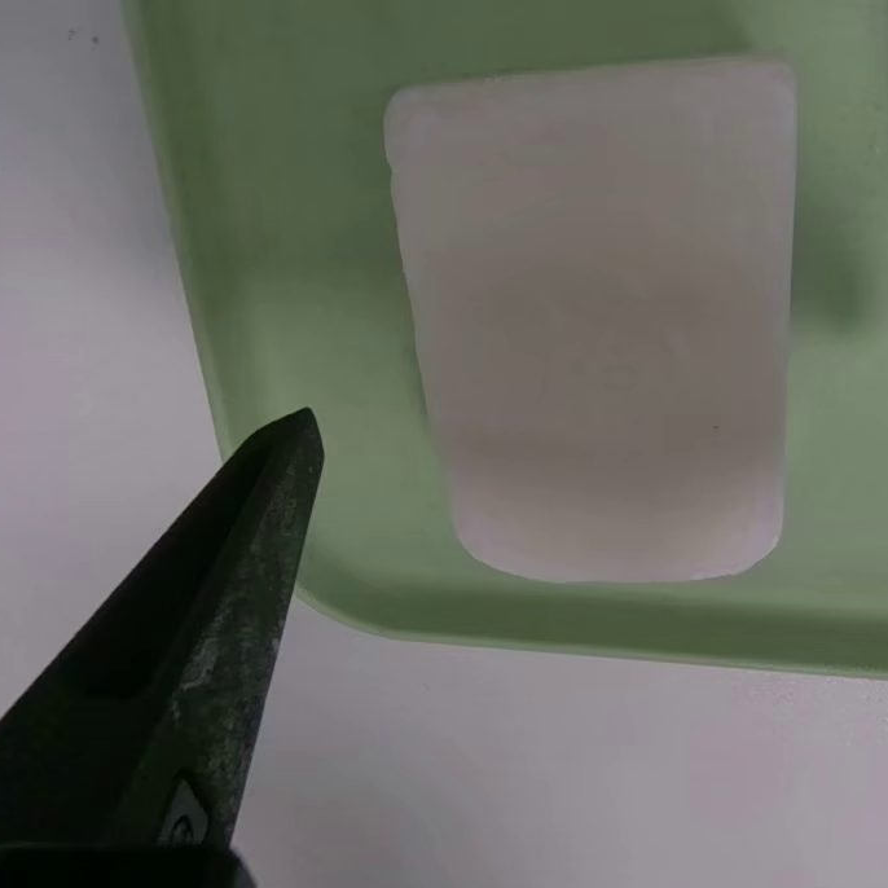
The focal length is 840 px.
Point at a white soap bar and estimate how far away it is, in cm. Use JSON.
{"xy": [597, 183], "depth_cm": 11.9}
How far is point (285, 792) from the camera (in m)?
0.237
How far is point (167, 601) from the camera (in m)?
0.086
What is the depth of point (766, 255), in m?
0.122
